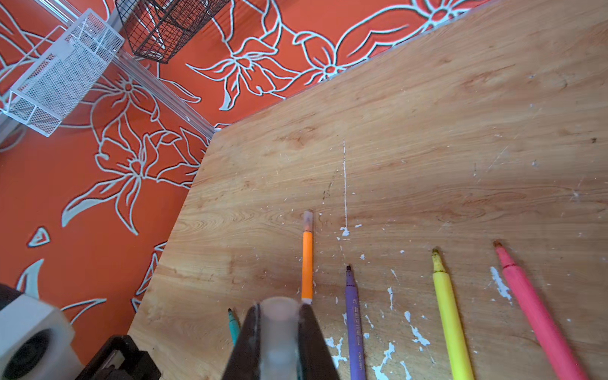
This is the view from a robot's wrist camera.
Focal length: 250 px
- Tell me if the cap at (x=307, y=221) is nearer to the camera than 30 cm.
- no
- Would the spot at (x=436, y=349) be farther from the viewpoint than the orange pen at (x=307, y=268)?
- no
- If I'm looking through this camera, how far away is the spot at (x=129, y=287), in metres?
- 0.649 m
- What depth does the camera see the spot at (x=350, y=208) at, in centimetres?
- 39.5 cm
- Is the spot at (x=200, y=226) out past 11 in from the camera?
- yes
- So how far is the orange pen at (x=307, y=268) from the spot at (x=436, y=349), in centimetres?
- 16.9 cm
